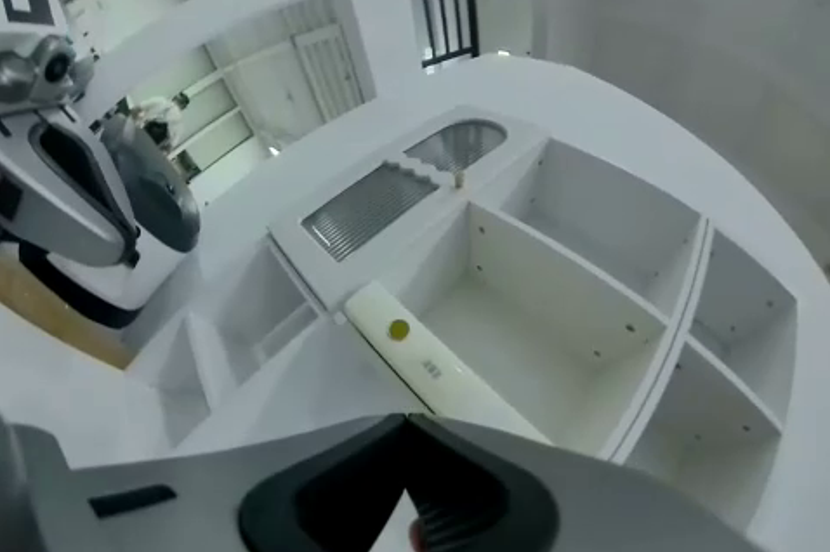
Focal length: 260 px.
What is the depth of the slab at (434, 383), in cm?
29.3
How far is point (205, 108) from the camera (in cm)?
461.1
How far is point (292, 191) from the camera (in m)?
1.109
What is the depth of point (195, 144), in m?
4.796
